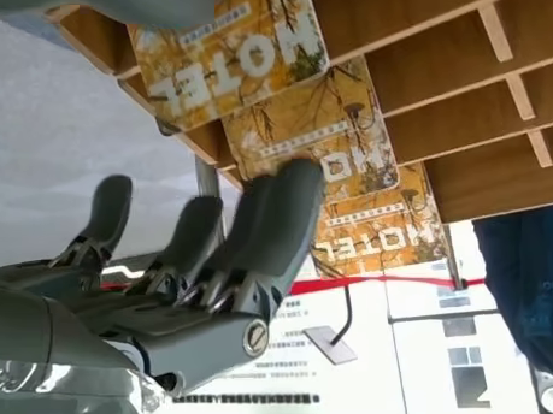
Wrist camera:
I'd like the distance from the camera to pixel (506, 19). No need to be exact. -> 0.13 metres
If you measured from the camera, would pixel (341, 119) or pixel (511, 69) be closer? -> pixel (511, 69)
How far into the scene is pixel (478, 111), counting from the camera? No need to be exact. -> 0.16 metres
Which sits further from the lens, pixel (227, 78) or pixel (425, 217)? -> pixel (425, 217)
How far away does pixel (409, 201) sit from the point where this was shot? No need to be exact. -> 0.18 metres
